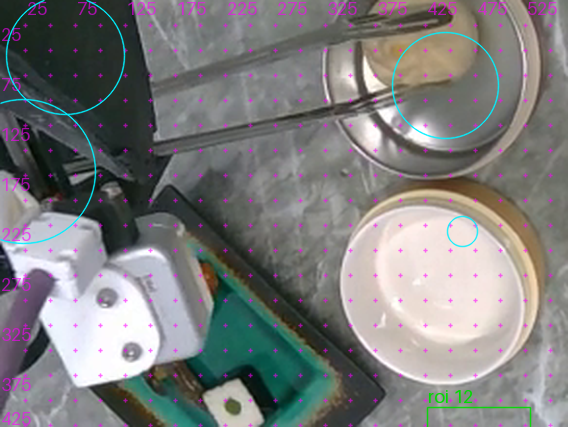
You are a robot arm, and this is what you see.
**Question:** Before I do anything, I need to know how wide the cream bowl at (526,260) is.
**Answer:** 0.117 meters

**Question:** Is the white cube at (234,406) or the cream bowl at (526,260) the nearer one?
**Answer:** The cream bowl

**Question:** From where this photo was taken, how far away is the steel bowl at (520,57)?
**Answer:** 0.397 meters

